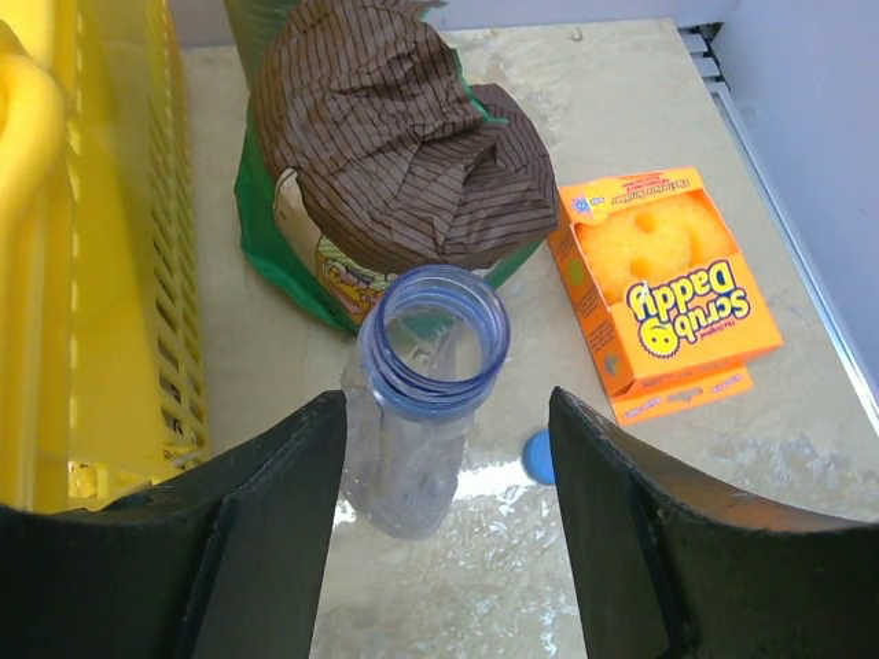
> If the blue cap at pixel (536, 453) were picked up and set down at the orange Scrub Daddy box at pixel (669, 308), which way would it have moved across the image: left or right?
Options: right | left
right
> Is the width of the orange Scrub Daddy box at pixel (669, 308) larger than 20 cm?
Options: No | Yes
No
> As seen in the frame, should the orange Scrub Daddy box at pixel (669, 308) be carried up or down to reach the blue cap at pixel (536, 453)?
Options: up | down
down
